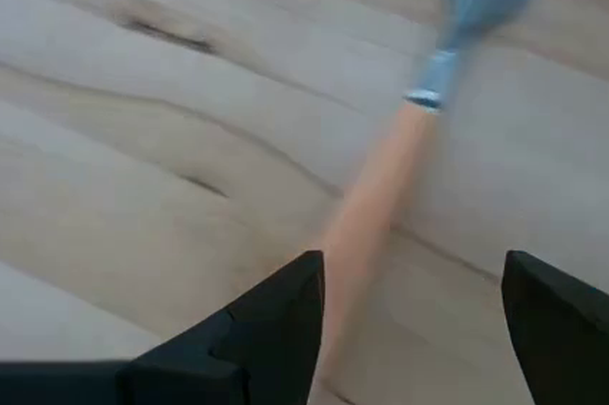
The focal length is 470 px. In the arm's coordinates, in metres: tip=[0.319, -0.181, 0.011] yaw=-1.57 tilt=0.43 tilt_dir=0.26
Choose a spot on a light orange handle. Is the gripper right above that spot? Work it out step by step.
Light orange handle: pixel (381, 176)
Where the gripper would land: (419, 266)
Error right in the picture ≈ -0.010 m
Error up in the picture ≈ 0.025 m
Picture right, in the arm's axes = (cos(yaw), sin(yaw)) = (cos(-1.57), sin(-1.57)) = (0.001, -1.000)
Picture up, in the arm's axes = (-sin(yaw), cos(yaw)) = (1.000, 0.001)
Move = error right × picture right + error up × picture up = -0.010 × (0.001, -1.000) + 0.025 × (1.000, 0.001) = (0.025, 0.010) m
Goal = tip + move = (0.319, -0.181) + (0.025, 0.010) = (0.344, -0.171) m
Distance to move = √(0.025² + 0.010²) = 0.027 m
Lined up (within 0.02 m)? 0.027 ≥ 0.02, so no
